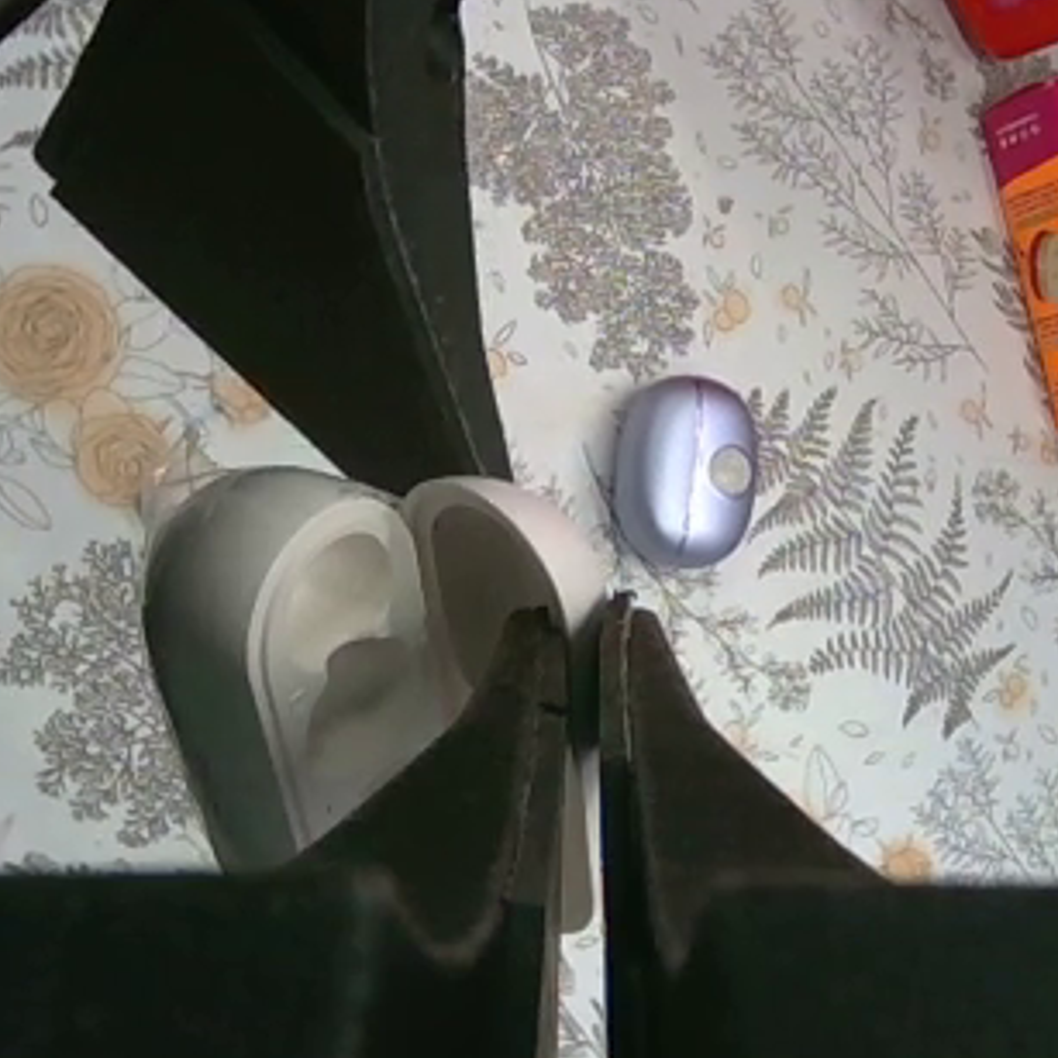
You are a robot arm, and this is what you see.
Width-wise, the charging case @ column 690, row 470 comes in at 4.8 cm.
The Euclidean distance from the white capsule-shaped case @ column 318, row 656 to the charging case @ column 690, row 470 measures 30.3 cm.
